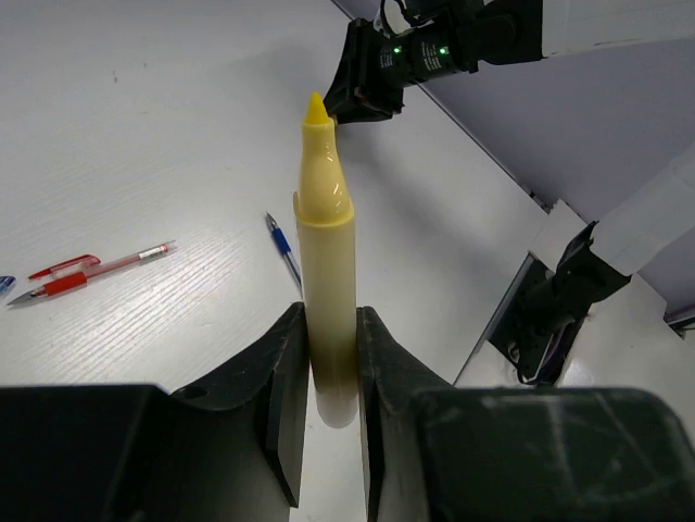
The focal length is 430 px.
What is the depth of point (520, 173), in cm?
79.0
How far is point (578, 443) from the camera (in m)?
0.031
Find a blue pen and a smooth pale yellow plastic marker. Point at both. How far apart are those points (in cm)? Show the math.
Blue pen: at (278, 236), depth ~ 45.5 cm
Smooth pale yellow plastic marker: at (324, 211), depth ~ 10.1 cm
Difference across the image ~ 7.3 cm
Depth difference = 45.5 - 10.1 = 35.4 cm
Total distance = sqrt(difference across the image**2 + depth difference**2) = sqrt(7.3**2 + 35.4**2) = 36.1 cm
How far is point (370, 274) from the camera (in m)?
0.497
